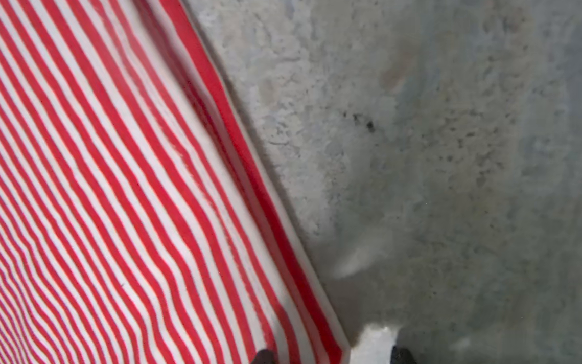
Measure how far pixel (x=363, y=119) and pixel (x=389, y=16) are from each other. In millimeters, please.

21 mm

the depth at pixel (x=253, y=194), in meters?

0.100 m

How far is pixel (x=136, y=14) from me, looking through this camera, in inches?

3.9 in

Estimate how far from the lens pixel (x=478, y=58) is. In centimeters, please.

6.4 cm

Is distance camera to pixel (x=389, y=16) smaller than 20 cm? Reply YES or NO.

YES

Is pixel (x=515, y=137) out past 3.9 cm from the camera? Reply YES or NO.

YES

